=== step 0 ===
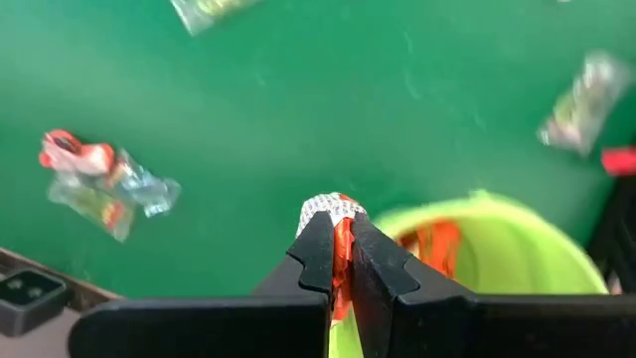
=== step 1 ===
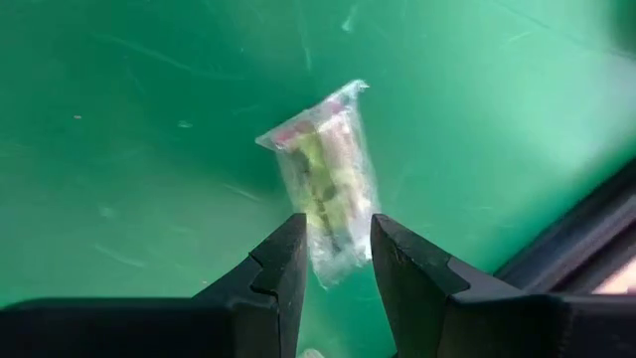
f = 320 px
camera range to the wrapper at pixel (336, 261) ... 13.8 cm
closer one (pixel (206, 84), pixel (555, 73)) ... pixel (206, 84)
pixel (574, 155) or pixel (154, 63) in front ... pixel (154, 63)
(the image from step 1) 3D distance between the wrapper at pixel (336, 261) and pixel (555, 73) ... 13.1 cm
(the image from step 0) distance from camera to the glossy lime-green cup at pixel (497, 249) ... 23.8 cm
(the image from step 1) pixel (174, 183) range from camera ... 10.9 cm
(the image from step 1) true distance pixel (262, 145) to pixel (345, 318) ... 10.7 cm
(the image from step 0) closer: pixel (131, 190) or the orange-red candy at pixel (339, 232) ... the orange-red candy at pixel (339, 232)
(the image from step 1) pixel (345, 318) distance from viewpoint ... 16.9 cm
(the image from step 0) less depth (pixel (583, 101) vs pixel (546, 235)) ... pixel (546, 235)
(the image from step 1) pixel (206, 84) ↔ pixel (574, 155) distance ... 19.4 cm
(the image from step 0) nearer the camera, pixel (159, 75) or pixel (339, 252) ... pixel (339, 252)
